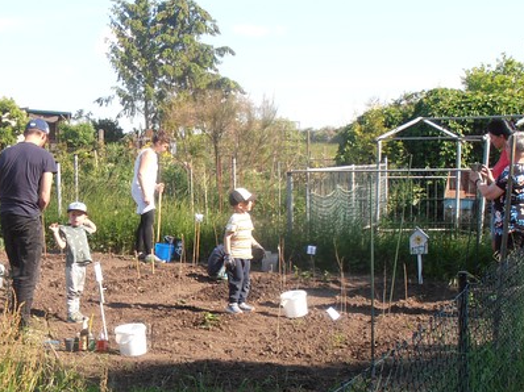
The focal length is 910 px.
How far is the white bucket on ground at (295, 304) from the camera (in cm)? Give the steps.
Endpoints: (294, 289), (294, 318)
Actual size ≈ 28.7 cm
Size in the image = 318 - 289 = 29 px
Distance = focal length * actual size / size in the image = 910 * 28.7 / 29 = 900.6 cm
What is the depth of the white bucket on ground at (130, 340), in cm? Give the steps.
Endpoints: (130, 322), (130, 357)
Actual size ≈ 26.4 cm
Size in the image = 357 - 322 = 35 px
Distance = focal length * actual size / size in the image = 910 * 26.4 / 35 = 686.4 cm
